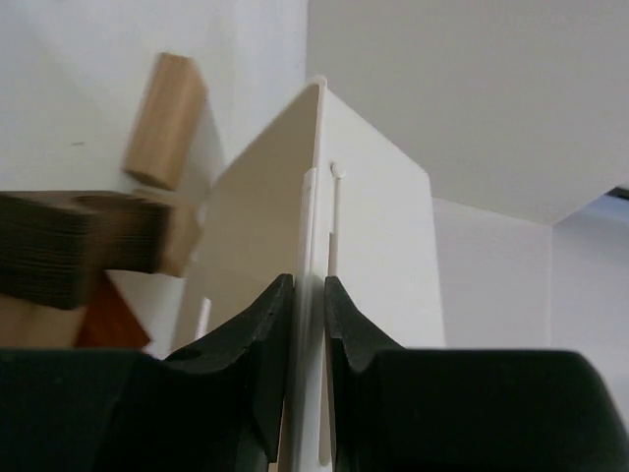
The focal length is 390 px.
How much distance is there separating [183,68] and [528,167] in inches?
25.03

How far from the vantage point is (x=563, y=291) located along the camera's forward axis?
767 millimetres

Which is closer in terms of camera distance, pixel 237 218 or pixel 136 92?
pixel 136 92

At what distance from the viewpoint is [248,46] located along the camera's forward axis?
280 millimetres

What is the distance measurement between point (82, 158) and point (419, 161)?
0.66 meters

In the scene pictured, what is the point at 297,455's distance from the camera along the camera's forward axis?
11.0cm

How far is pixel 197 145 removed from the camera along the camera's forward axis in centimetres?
23.3

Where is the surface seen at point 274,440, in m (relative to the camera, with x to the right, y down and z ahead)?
(-0.012, 0.051, 0.095)

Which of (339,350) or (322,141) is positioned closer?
(339,350)

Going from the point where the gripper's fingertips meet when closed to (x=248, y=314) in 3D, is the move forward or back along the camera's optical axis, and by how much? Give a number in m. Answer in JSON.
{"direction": "back", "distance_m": 0.049}

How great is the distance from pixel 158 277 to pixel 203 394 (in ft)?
0.65

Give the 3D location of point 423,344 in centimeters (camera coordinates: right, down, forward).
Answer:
(5.0, 5.6, 19.2)

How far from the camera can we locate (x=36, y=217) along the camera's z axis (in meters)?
0.10

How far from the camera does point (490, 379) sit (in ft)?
0.11

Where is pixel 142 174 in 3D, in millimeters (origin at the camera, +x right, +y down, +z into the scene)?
(-78, -25, 166)

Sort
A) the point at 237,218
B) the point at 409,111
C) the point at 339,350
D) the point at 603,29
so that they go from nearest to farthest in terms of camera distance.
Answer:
the point at 339,350 → the point at 237,218 → the point at 603,29 → the point at 409,111

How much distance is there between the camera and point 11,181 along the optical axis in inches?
4.29

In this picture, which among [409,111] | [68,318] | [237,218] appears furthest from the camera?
[409,111]

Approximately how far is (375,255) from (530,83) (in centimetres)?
45.6

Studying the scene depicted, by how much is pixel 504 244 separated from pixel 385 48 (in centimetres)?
48.2

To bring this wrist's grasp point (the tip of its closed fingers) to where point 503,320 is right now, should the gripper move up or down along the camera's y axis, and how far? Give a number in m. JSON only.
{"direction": "down", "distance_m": 0.149}

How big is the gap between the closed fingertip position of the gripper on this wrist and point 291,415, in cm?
5.1

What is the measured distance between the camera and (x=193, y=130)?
19.1 centimetres

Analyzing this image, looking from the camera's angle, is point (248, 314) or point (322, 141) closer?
point (248, 314)

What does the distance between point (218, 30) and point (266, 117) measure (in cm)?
16.8

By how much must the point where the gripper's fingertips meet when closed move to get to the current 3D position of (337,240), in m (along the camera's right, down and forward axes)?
(0.012, -0.016, 0.011)

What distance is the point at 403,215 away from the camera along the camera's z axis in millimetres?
215
